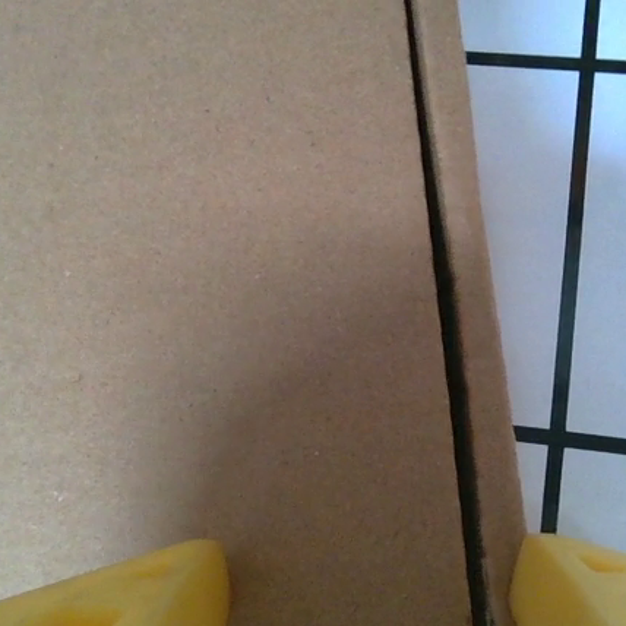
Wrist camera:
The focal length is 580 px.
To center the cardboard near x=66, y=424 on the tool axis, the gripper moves 2.3 inches left and 0.5 inches up.
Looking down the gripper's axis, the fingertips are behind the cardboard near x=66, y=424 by 0.9 inches.
